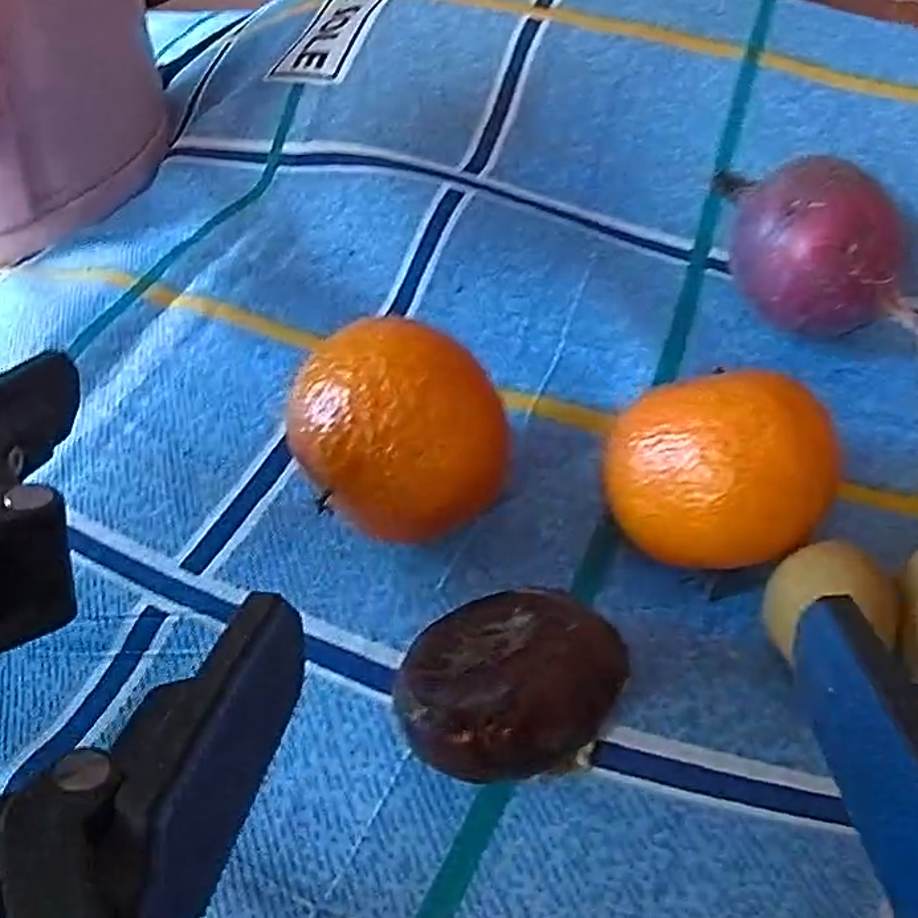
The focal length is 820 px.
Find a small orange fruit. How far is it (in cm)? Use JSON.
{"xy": [399, 431], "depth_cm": 14.9}
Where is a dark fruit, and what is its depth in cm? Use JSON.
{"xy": [509, 682], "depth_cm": 12.0}
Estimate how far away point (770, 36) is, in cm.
26.4
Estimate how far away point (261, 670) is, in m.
0.092
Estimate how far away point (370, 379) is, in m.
0.151
